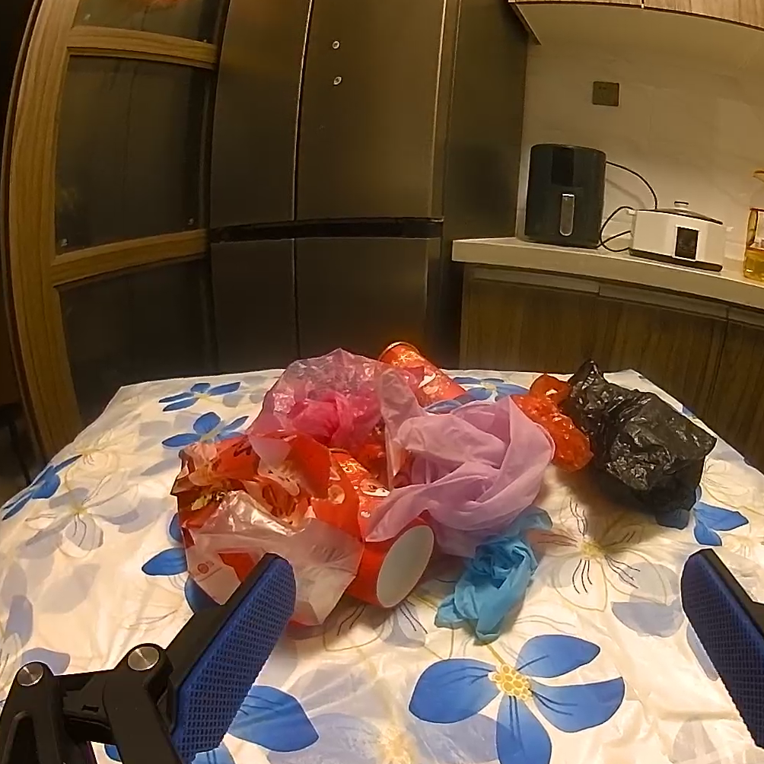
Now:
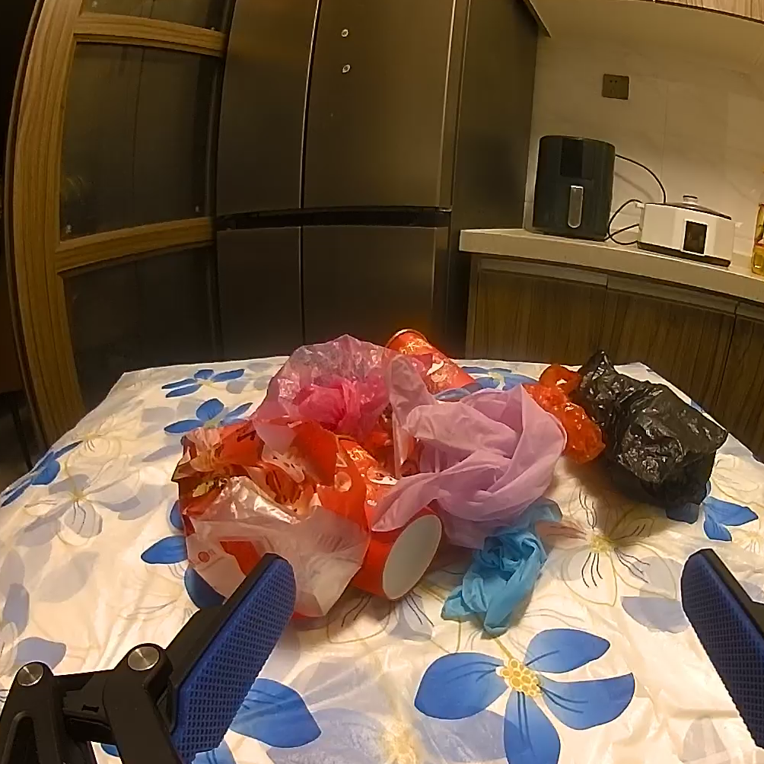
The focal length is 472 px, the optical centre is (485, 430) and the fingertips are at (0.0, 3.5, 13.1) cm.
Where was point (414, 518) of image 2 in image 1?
[406, 528]
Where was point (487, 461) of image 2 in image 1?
[476, 472]
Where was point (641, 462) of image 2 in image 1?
[630, 470]
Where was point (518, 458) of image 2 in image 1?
[506, 468]
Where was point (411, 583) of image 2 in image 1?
[404, 591]
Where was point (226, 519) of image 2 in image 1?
[224, 532]
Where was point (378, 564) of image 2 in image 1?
[372, 573]
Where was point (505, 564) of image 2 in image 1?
[496, 572]
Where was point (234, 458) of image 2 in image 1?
[231, 472]
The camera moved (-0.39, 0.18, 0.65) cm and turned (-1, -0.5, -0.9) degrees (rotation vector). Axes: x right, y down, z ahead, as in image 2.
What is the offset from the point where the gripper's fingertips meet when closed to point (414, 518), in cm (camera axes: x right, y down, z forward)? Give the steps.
Same point in image 1: (406, 528)
Lens distortion: small
With the camera's turn undone = (406, 528) rotated by (1, 0.5, 0.9) degrees = (409, 518)
Parallax in x = 409 - 414 = -5 px, too small to triangulate
Estimated depth ~ 21.8 cm
Right of the camera ~ -3.4 cm
Down from the camera ~ 4.2 cm
Offset = (right, down, depth) - fingertips = (-3.4, 4.2, 21.8) - (0.0, 3.5, 13.1) = (-3.4, 0.7, 8.7) cm
Is that point where the fingertips would close? no
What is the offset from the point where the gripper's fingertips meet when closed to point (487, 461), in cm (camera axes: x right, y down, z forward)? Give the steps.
Same point in image 1: (476, 472)
Lens distortion: small
With the camera's turn undone = (476, 472) rotated by (1, 0.5, 0.9) degrees = (480, 464)
Parallax in x = 480 - 487 = -7 px, too small to triangulate
Estimated depth ~ 22.8 cm
Right of the camera = (x - centre x) * depth / focal length = (487 - 485) * 22.8 / 472 = 0.1 cm
Down from the camera = (y - centre y) * depth / focal length = (461 - 430) * 22.8 / 472 = 1.5 cm
Offset = (right, down, depth) - fingertips = (0.1, 1.5, 22.8) - (0.0, 3.5, 13.1) = (0.1, -2.0, 9.7) cm
Is that point where the fingertips would close? no
